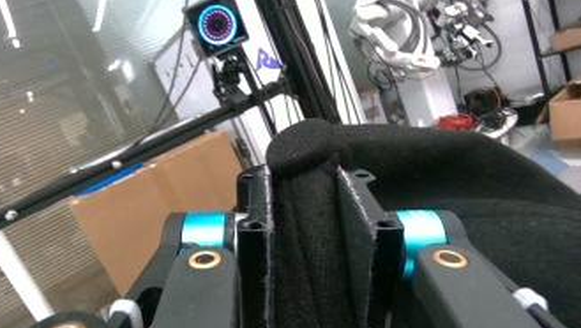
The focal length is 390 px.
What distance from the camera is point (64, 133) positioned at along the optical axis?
2.240 metres

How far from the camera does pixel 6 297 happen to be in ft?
6.673

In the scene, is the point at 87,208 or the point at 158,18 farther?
the point at 158,18

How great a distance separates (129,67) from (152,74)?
0.149m

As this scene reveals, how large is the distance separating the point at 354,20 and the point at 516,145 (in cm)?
135.1

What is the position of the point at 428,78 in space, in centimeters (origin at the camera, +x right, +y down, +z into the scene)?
(95.5, -59.6, 277.1)

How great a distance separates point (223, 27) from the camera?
3.212 feet

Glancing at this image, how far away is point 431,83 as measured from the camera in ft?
9.142

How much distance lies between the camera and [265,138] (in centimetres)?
166.9

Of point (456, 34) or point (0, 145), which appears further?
point (456, 34)

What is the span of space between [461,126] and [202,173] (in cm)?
179.3

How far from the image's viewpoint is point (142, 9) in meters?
2.447

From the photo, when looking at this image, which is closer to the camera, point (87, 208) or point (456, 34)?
point (87, 208)

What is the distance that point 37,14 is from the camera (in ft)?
7.132

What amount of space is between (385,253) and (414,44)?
279.1 cm

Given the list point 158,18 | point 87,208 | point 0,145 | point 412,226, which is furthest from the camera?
point 158,18

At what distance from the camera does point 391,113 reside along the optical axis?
2911mm

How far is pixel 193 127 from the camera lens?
1.011 metres

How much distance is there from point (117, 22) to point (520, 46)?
9.032 ft

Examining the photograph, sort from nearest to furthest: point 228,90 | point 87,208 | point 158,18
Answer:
point 228,90 < point 87,208 < point 158,18

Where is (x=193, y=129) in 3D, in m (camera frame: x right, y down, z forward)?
(-0.260, -0.092, 1.013)

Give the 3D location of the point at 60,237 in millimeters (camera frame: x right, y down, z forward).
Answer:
(-1319, 421, 2096)

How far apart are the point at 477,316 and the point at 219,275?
0.039 meters
